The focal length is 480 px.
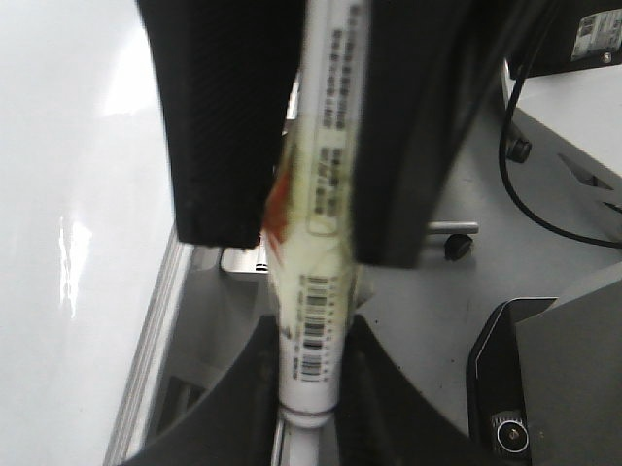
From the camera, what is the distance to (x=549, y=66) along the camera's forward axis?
424 millimetres

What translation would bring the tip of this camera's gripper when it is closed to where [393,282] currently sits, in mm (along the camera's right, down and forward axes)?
(196, 133, 1031)

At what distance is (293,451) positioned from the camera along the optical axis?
10.3 cm

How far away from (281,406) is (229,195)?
0.145 feet

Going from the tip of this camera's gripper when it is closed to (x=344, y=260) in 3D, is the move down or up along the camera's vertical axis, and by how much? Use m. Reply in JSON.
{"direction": "up", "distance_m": 0.024}

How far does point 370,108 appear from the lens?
73 mm

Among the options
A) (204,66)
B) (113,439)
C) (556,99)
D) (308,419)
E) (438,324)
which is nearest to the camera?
(204,66)

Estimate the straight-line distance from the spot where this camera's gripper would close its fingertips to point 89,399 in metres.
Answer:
0.223

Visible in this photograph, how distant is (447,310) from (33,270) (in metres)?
0.953

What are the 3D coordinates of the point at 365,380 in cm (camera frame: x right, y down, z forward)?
(0.9, 2.9, 8.4)

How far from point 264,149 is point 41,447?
264mm

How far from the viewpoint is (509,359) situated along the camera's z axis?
0.868m

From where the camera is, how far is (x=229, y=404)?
0.074 metres

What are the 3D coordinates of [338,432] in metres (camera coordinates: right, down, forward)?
(0.006, 0.047, 0.103)

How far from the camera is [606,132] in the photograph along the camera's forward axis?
41.2 cm

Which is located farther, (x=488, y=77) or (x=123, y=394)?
(x=123, y=394)

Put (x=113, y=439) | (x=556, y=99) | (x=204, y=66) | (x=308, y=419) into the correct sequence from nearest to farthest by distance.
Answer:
1. (x=204, y=66)
2. (x=308, y=419)
3. (x=113, y=439)
4. (x=556, y=99)

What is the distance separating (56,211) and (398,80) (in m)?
0.291

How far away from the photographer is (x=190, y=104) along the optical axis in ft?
0.250

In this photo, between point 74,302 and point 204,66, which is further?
point 74,302

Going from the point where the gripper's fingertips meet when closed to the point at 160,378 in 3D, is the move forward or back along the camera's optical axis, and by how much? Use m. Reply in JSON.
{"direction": "forward", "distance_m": 0.185}

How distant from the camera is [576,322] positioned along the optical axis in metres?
0.658

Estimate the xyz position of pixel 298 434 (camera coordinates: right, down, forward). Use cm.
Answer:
(-0.3, 4.6, 10.1)

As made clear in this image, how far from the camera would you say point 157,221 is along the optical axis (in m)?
0.339

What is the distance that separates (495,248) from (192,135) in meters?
1.165

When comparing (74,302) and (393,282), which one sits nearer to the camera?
(74,302)

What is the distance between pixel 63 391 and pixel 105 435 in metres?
0.035
